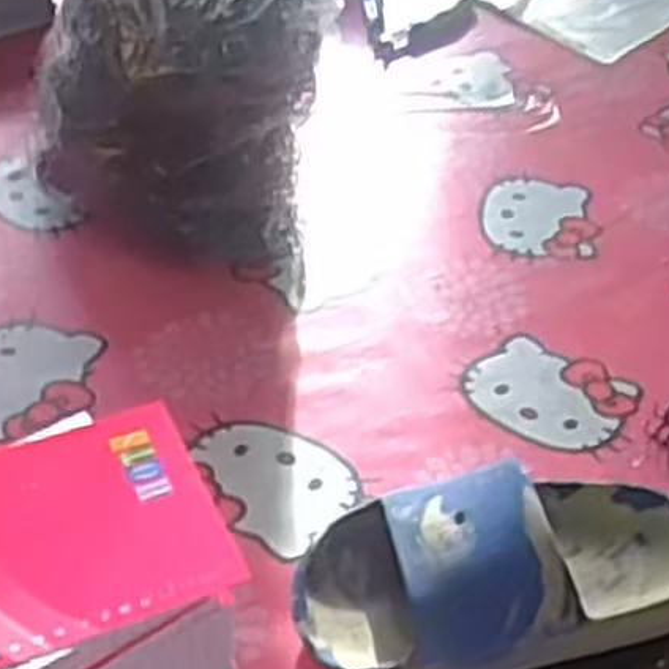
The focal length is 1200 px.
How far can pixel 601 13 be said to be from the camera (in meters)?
0.953

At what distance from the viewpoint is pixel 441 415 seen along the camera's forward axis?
58.5 centimetres

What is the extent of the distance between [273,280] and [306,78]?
0.109m

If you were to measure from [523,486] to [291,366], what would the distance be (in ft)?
0.564

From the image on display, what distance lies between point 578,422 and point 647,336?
82 mm

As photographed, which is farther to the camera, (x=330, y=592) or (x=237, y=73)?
(x=237, y=73)

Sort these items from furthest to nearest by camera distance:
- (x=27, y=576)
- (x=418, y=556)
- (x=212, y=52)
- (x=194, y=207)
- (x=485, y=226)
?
(x=485, y=226) > (x=194, y=207) > (x=212, y=52) > (x=418, y=556) > (x=27, y=576)

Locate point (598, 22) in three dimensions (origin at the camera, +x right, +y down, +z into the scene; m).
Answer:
(0.209, -0.247, 0.940)

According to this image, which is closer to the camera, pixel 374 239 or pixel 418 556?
pixel 418 556

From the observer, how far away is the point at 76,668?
0.349 meters

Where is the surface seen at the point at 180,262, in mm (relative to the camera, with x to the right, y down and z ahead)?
(-83, -39, 650)

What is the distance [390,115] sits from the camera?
799mm

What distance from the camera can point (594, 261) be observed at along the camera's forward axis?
69.0 cm

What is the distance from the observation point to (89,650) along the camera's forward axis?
35.0cm

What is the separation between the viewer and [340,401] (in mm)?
590

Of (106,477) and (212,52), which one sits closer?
(106,477)

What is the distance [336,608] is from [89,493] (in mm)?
139

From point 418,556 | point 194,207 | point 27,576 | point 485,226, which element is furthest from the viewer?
point 485,226

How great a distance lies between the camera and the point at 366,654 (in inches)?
18.50

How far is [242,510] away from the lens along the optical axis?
0.531 metres

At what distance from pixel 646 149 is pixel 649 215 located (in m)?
0.082

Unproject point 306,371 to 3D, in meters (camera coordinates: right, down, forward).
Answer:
(-0.014, 0.018, 0.604)

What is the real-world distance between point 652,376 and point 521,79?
0.310 metres
